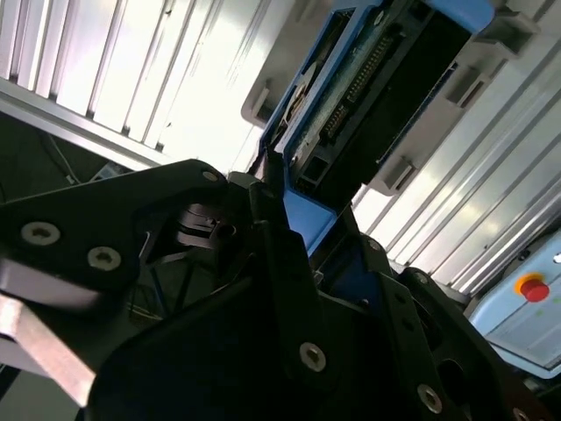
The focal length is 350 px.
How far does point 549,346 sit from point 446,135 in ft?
1.256

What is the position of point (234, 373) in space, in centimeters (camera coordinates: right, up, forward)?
(-0.8, -3.0, 6.2)

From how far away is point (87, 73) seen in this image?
35.9cm

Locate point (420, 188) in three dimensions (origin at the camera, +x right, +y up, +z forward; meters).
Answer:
(0.174, 0.026, 0.428)

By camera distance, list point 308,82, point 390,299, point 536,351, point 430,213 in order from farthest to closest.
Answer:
point 536,351 → point 430,213 → point 308,82 → point 390,299

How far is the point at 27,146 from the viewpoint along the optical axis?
1249 millimetres

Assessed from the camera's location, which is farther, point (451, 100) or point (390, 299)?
point (451, 100)

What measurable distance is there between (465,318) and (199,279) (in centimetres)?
144.7

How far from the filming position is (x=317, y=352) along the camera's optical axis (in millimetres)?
66

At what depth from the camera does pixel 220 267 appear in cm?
10.4

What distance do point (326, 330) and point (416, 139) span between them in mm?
363

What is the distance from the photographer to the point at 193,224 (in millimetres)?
106

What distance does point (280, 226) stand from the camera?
0.097 metres

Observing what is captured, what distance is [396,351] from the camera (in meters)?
0.076

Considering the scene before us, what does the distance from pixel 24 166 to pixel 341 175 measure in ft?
4.987

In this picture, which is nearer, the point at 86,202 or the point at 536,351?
the point at 86,202

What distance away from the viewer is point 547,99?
377 mm

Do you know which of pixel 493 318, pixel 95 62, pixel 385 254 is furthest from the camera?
pixel 493 318

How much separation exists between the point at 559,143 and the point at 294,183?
1.404 ft

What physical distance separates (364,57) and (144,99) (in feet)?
1.047

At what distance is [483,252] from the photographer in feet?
1.574

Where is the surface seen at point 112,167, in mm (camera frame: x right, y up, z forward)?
(-617, 152, 1285)

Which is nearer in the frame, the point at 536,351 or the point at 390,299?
the point at 390,299
